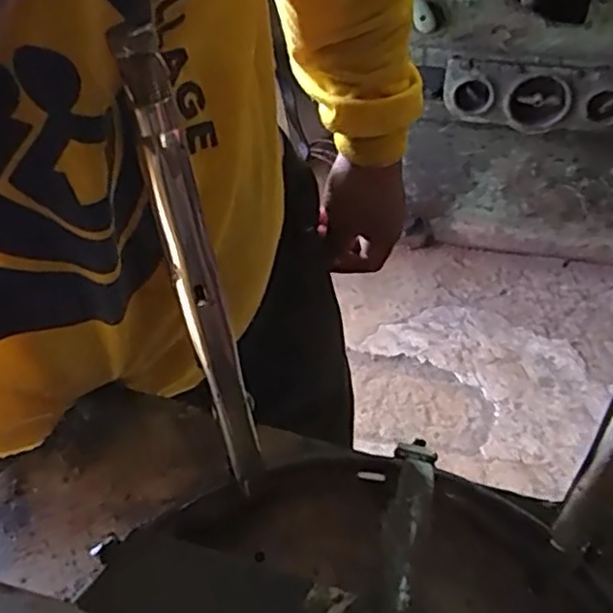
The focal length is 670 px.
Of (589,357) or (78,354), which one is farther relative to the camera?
(589,357)

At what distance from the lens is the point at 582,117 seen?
3.956 ft

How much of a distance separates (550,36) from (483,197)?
1.421 feet

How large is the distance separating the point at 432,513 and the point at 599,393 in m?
1.14

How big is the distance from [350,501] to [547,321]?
123.6 centimetres

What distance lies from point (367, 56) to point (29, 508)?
328 mm

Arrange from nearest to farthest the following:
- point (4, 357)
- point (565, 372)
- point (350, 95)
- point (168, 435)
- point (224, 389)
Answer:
point (224, 389), point (4, 357), point (168, 435), point (350, 95), point (565, 372)

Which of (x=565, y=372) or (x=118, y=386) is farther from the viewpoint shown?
(x=565, y=372)

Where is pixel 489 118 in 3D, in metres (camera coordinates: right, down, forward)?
(0.347, -0.358, 1.241)

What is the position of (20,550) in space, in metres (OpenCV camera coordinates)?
(-0.117, 0.100, 0.280)

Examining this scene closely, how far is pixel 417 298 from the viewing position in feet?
4.81

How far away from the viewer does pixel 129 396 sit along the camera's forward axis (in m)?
0.32

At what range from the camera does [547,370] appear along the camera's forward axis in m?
1.33

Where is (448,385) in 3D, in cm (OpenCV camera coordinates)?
(28.4, 15.5, 133.9)

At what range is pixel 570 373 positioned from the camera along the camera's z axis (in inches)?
52.17

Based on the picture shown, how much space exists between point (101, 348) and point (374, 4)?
0.884 feet

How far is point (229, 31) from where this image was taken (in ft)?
0.83

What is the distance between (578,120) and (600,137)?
0.505ft

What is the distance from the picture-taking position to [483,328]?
1.42 meters

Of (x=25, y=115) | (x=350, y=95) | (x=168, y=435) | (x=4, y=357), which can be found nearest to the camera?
(x=25, y=115)

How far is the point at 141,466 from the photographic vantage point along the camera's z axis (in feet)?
0.99

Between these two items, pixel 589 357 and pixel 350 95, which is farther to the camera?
pixel 589 357

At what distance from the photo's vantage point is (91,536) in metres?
0.28
